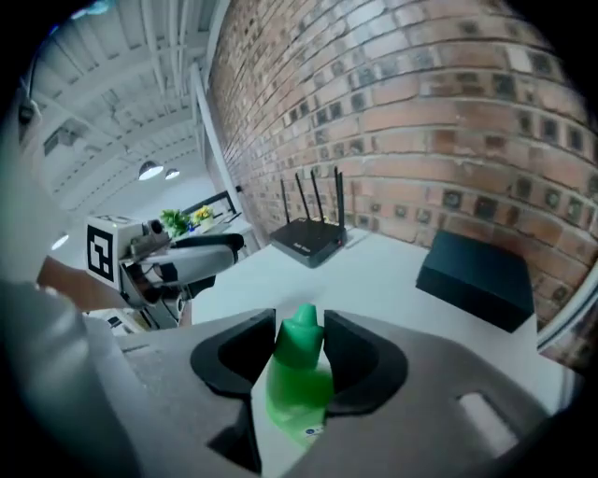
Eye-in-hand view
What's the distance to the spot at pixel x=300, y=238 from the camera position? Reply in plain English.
17.5 inches, roughly.
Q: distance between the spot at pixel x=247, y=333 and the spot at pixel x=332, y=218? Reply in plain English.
approx 22.1 inches
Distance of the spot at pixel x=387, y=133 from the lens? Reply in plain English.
About 10.4 inches.
